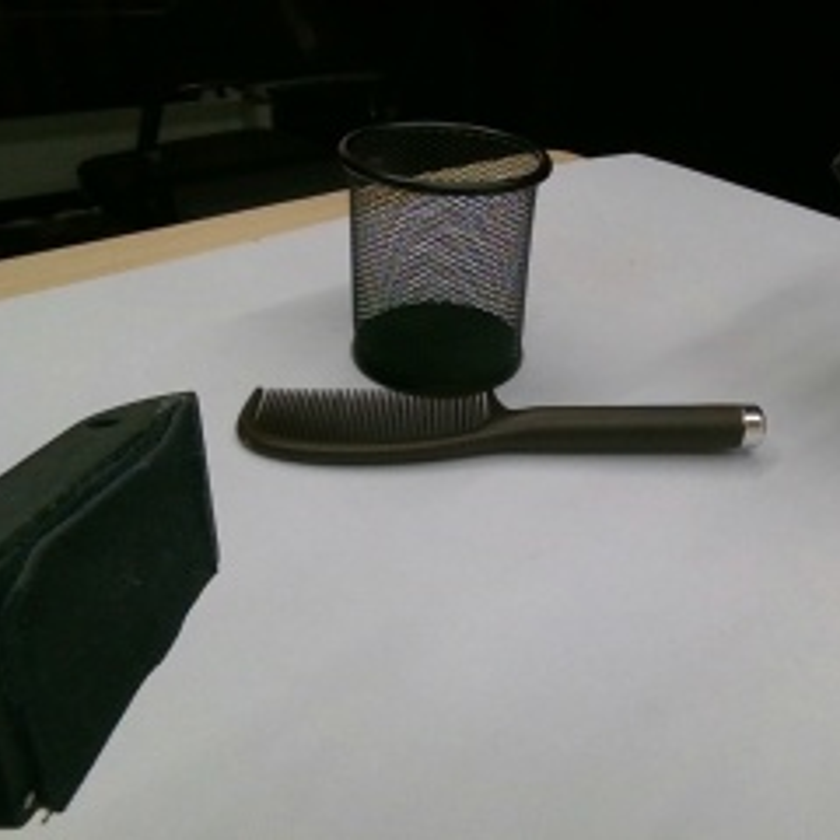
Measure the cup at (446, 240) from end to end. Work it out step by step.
Real size ≈ 12.8 cm
Endpoints: (446, 124), (446, 393)
Size in pixels = 393 - 124 = 269 px
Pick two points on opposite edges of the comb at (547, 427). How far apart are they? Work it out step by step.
Real size ≈ 21.7 cm
Endpoints: (239, 427), (764, 427)
Size in pixels = 764 - 239 = 525 px
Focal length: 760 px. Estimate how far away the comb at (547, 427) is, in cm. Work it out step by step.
Distance from the camera = focal length × real size / size in pixels = 760 × 21.7 / 525 = 31.4 cm
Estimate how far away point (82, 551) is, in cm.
6.8
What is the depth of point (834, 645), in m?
0.251
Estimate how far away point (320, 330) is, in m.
0.387
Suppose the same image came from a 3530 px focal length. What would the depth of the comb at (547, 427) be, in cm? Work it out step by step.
Distance from the camera = focal length × real size / size in pixels = 3530 × 21.7 / 525 = 145.9 cm
